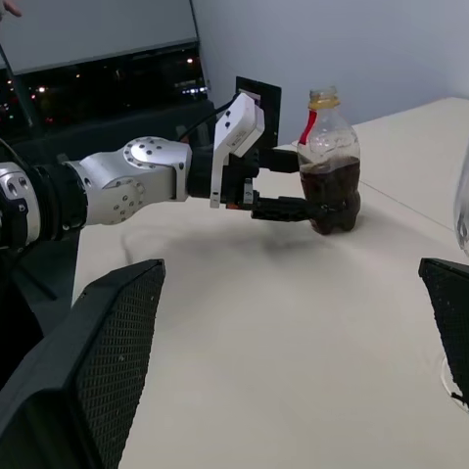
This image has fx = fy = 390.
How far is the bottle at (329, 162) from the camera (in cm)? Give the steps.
True span ≈ 15.0 cm
Edges: (322, 89), (337, 228)
Span in the image = sqrt((337 - 322)^2 + (228 - 89)^2) = 140 px
Depth = focal length * true span / span in the image = 390 * 15.0 / 140 = 41.8 cm
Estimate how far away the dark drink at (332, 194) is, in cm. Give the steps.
True span ≈ 5.8 cm
Edges: (306, 199), (357, 191)
Span in the image = sqrt((357 - 306)^2 + (199 - 191)^2) = 52 px
Depth = focal length * true span / span in the image = 390 * 5.8 / 52 = 43.5 cm
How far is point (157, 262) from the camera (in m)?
0.10
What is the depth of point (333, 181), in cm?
40.0
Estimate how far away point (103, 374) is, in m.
0.07
